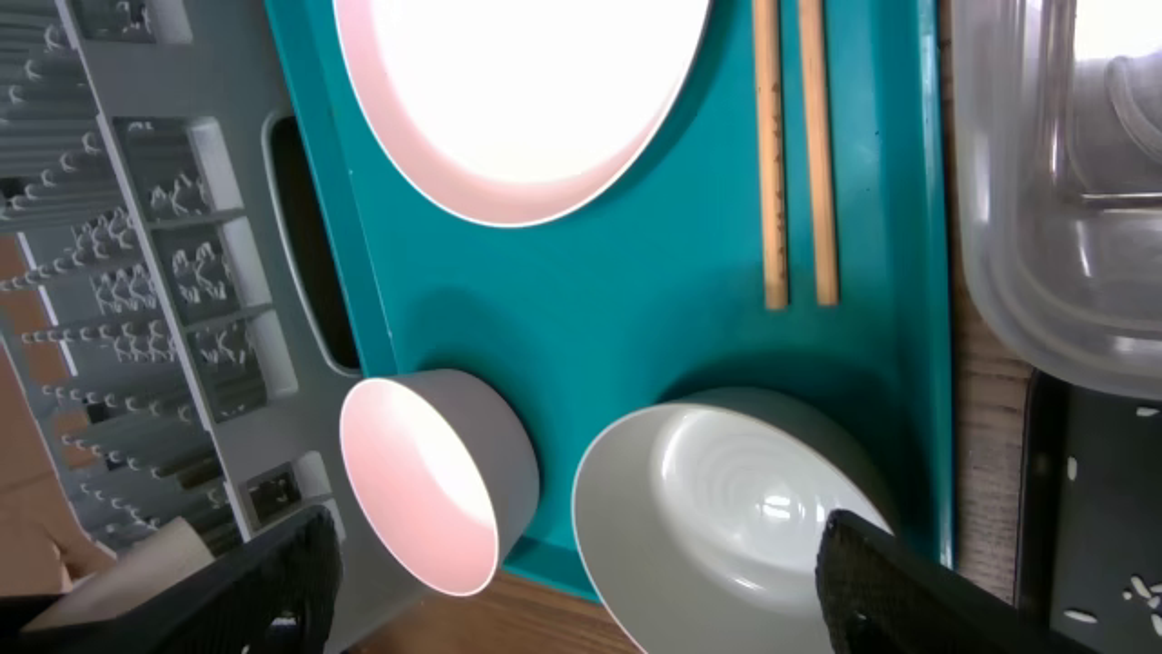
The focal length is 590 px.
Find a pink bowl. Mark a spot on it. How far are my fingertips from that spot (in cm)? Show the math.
Where the fingertips would meet: pixel (574, 541), depth ≈ 9.5 cm
Pink bowl: pixel (438, 451), depth ≈ 35.2 cm
Forward = object depth - fingertip depth = 35.2 - 9.5 = 25.7 cm
Right of the fingertips ≈ -8.2 cm
Down from the fingertips ≈ 4.1 cm
Total distance = √(forward² + right² + down²) = √(25.7² + (-8.2)² + 4.1²) = 27.3 cm
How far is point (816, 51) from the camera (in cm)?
17.4
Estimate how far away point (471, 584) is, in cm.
29.5
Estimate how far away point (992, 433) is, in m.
0.178
